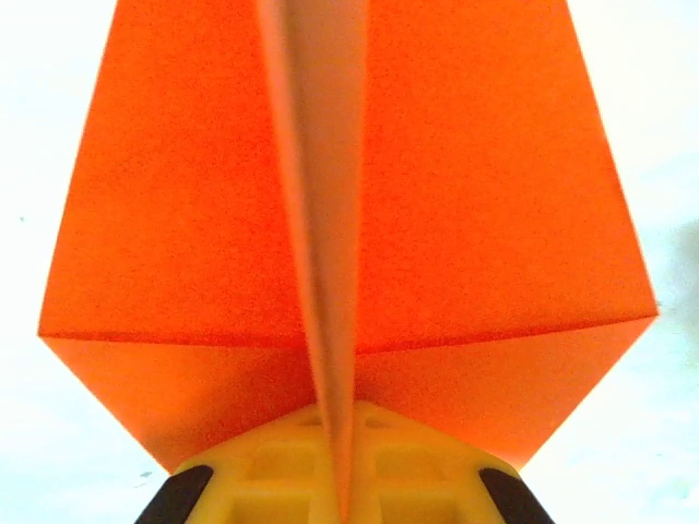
Estimate the distance between the camera and the surface at x=49, y=60. In inches, please.
4.1

Which has more distance from the camera: the surface at x=340, y=481 or the surface at x=75, y=133?
surface at x=75, y=133

What's the length of the vector from the surface at x=49, y=60 to the surface at x=205, y=417? In inches, please.
3.7

Would you say the surface at x=255, y=502 lies more than 4 in from where the camera is? Yes or no?
no

Give the depth of the surface at x=257, y=497 relative to the camera. In inches, please.
2.3

Please estimate how far the surface at x=340, y=481 lies from the surface at x=255, y=502. In inches, please.
0.5

What's the as-the-crow-flies distance from the surface at x=75, y=133 to the surface at x=262, y=282? In inches, please.
2.5

